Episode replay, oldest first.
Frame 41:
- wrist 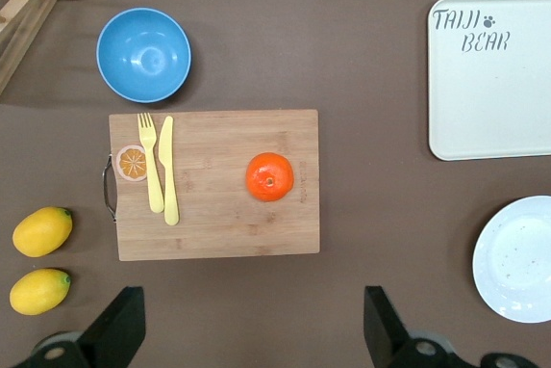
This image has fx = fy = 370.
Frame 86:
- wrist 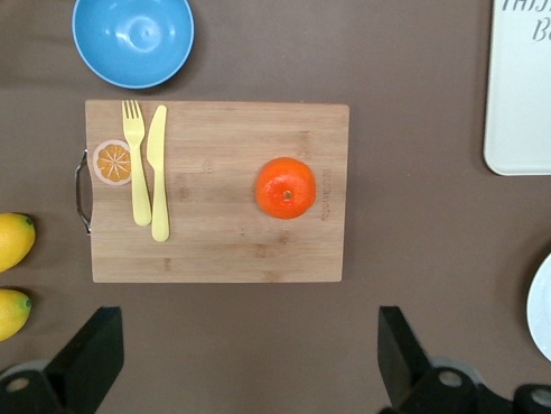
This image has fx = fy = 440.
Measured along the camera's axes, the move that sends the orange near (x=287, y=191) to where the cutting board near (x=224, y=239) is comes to 8.1 cm to the left, 6.8 cm down and 6.1 cm forward.
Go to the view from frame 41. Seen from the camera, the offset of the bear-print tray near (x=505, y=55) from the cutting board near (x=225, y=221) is 46.4 cm to the right, 27.4 cm up and 1.1 cm forward.
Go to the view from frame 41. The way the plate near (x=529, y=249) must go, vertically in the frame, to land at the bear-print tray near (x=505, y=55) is up.
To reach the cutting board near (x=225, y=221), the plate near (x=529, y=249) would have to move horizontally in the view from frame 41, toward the left.
